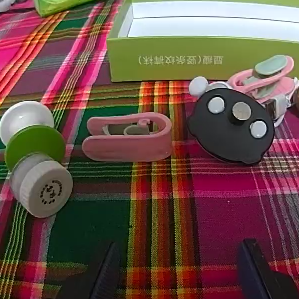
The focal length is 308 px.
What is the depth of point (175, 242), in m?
0.131
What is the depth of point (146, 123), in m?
0.163
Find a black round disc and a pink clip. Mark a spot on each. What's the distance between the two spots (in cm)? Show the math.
Black round disc: pixel (231, 125), depth ≈ 15.9 cm
Pink clip: pixel (128, 138), depth ≈ 15.3 cm
Offset across the image ≈ 5.4 cm
Depth offset = 15.9 - 15.3 = 0.6 cm
Total distance = √(offset across the image² + depth offset²) = √(5.4² + 0.6²) = 5.4 cm
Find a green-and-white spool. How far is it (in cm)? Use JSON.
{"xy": [36, 150], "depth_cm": 13.9}
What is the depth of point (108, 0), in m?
0.388
